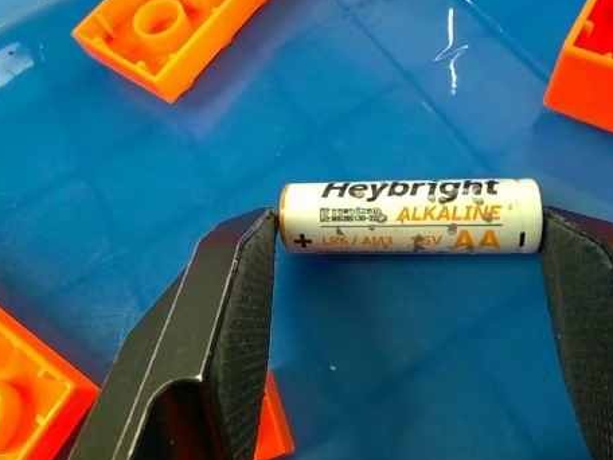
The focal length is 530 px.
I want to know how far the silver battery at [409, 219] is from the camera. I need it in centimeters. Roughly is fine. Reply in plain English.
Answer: The camera is separated from the silver battery at [409, 219] by 10 cm.
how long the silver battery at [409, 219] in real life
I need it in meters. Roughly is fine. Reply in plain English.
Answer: Lengthwise, the silver battery at [409, 219] comes in at around 0.05 m.
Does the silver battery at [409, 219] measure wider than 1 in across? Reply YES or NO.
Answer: NO.
